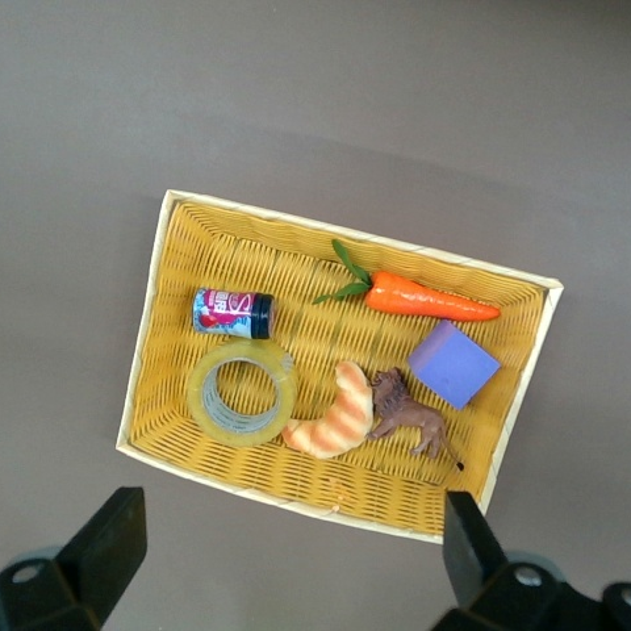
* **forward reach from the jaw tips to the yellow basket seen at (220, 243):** 0.40 m.
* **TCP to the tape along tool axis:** 0.37 m.
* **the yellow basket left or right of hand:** Left.
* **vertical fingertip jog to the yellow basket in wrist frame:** Up by 0.09 m.
